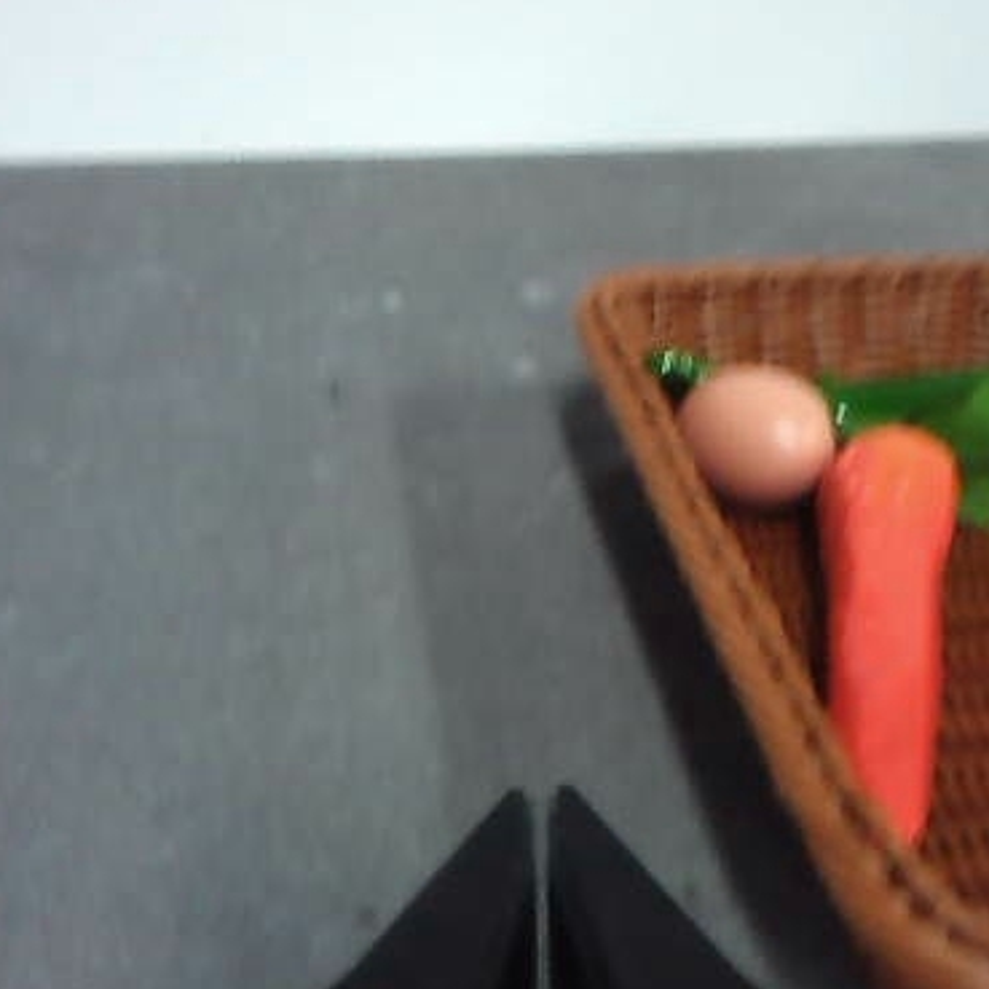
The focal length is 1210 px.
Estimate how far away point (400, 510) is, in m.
0.403
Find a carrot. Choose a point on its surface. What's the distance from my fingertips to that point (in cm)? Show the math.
Where the fingertips would meet: pixel (552, 821), depth ≈ 12.3 cm
Carrot: pixel (888, 489), depth ≈ 33.2 cm
Ahead = object depth - fingertip depth = 33.2 - 12.3 = 20.9 cm
Right of the fingertips ≈ 9.3 cm
Down from the fingertips ≈ -4.1 cm
Total distance = sqrt(ahead^2 + right^2 + down^2) = sqrt(20.9^2 + 9.3^2 + (-4.1)^2) = 23.2 cm
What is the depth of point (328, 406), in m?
0.459
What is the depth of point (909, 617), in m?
0.303
